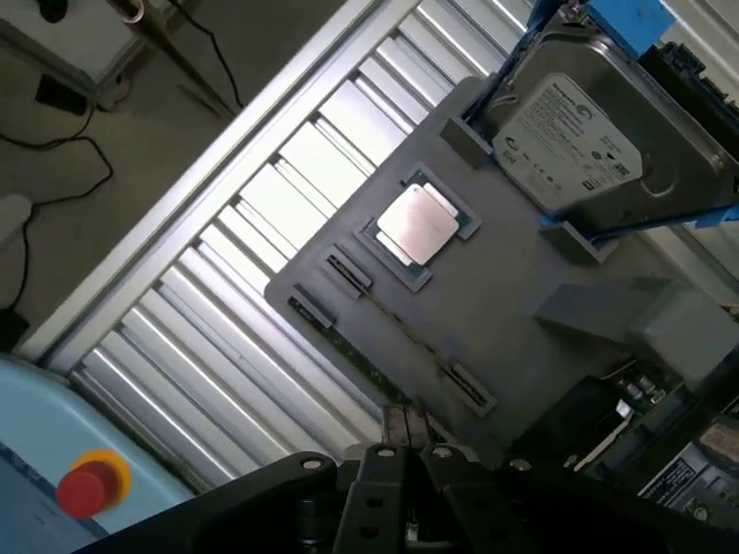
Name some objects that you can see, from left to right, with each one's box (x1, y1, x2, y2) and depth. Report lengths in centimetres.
1. red emergency stop button: [57, 461, 121, 518]; 25.5 cm
2. gray plastic tray: [266, 78, 675, 449]; 30.5 cm
3. black electronic component: [289, 297, 410, 403]; 30.0 cm
4. silver CPU processor: [376, 184, 460, 265]; 29.1 cm
5. gray plastic block: [441, 114, 492, 169]; 27.8 cm
6. silver CPU processor: [480, 10, 739, 233]; 20.1 cm
7. black electronic component: [510, 376, 624, 465]; 24.8 cm
8. gray plastic block: [536, 278, 739, 388]; 17.0 cm
9. gray plastic block: [540, 222, 619, 265]; 27.8 cm

